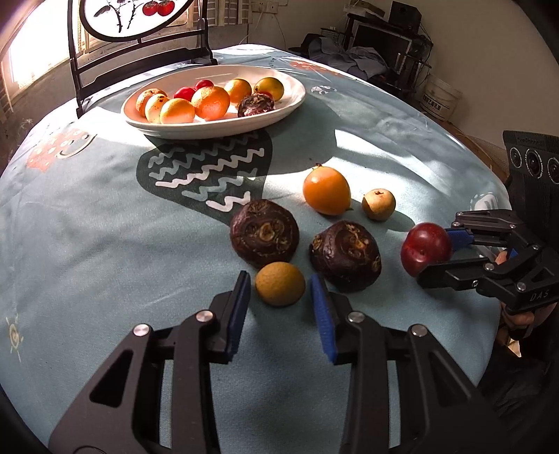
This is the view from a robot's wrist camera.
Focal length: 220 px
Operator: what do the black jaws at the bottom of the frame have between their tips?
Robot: A small round yellow-brown fruit is between the tips.
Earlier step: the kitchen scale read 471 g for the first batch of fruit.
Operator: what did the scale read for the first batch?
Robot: 471 g
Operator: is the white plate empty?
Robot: no, there's fruit on it
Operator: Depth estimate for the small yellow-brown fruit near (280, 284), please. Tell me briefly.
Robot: Measured from the camera, the small yellow-brown fruit near (280, 284) is 112 millimetres away.
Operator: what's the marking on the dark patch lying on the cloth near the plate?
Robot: light wavy zigzag lines
